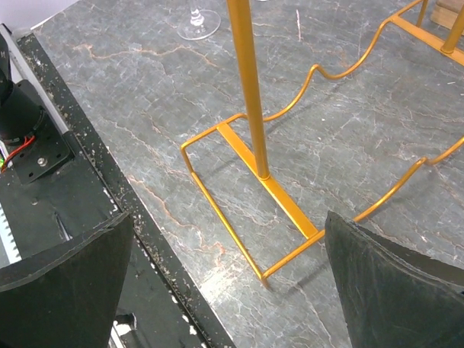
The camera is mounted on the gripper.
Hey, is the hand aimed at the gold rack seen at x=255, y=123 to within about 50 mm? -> Yes
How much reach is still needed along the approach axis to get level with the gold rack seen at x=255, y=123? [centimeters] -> Roughly 9.1 cm
